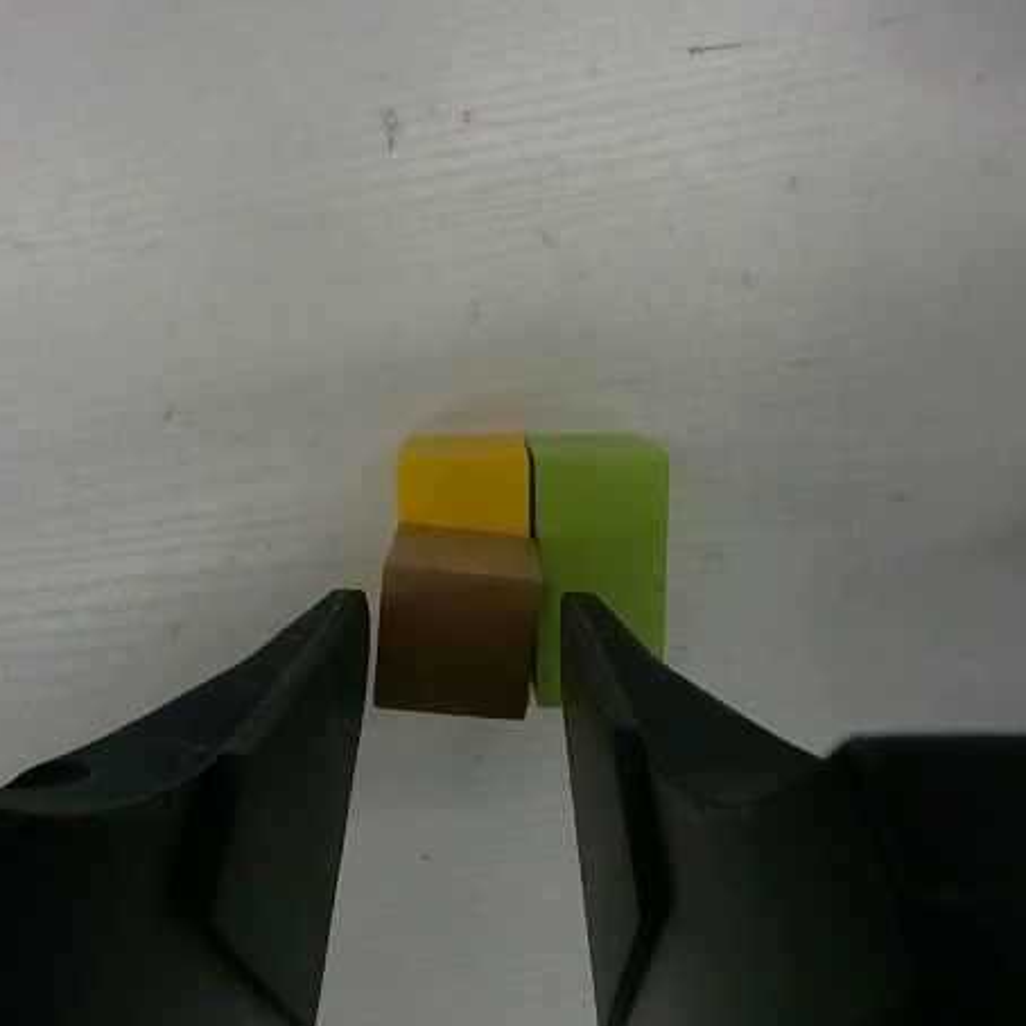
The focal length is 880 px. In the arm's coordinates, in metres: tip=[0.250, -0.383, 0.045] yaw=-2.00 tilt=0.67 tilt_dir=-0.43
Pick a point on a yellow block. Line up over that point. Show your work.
Yellow block: pixel (459, 480)
Going straight down, the gripper lands at: (454, 654)
Error right in the picture ≈ 0.000 m
Error up in the picture ≈ 0.027 m
Picture right, in the arm's axes = (cos(yaw), sin(yaw)) = (cos(-2.00), sin(-2.00)) = (-0.416, -0.909)
Picture up, in the arm's axes = (-sin(yaw), cos(yaw)) = (0.909, -0.416)
Move = error right × picture right + error up × picture up = 0.000 × (-0.416, -0.909) + 0.027 × (0.909, -0.416) = (0.025, -0.011) m
Goal = tip + move = (0.250, -0.383) + (0.025, -0.011) = (0.275, -0.394) m
Length of the move = √(0.025² + (-0.011)²) = 0.027 m
Lined up before moving (within 0.02 m)? 0.027 ≥ 0.02, so no
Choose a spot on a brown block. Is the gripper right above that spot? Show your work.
Brown block: pixel (459, 590)
Going straight down, the gripper lands at: (454, 654)
Error right in the picture ≈ 0.001 m
Error up in the picture ≈ 0.012 m
Picture right, in the arm's axes = (cos(yaw), sin(yaw)) = (cos(-2.00), sin(-2.00)) = (-0.416, -0.909)
Picture up, in the arm's axes = (-sin(yaw), cos(yaw)) = (0.909, -0.416)
Move = error right × picture right + error up × picture up = 0.001 × (-0.416, -0.909) + 0.012 × (0.909, -0.416) = (0.010, -0.006) m
Goal = tip + move = (0.250, -0.383) + (0.010, -0.006) = (0.260, -0.389) m
Length of the move = √(0.010² + (-0.006)²) = 0.012 m
Lined up (within 0.02 m)? 0.012 < 0.02, so yes
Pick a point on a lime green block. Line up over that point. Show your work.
Lime green block: pixel (602, 484)
Going straight down, the gripper lands at: (454, 654)
Error right in the picture ≈ 0.026 m
Error up in the picture ≈ 0.027 m
Picture right, in the arm's axes = (cos(yaw), sin(yaw)) = (cos(-2.00), sin(-2.00)) = (-0.416, -0.909)
Picture up, in the arm's axes = (-sin(yaw), cos(yaw)) = (0.909, -0.416)
Move = error right × picture right + error up × picture up = 0.026 × (-0.416, -0.909) + 0.027 × (0.909, -0.416) = (0.014, -0.035) m
Goal = tip + move = (0.250, -0.383) + (0.014, -0.035) = (0.264, -0.418) m
Length of the move = √(0.014² + (-0.035)²) = 0.038 m
Lined up before moving (within 0.02 m)? 0.038 ≥ 0.02, so no
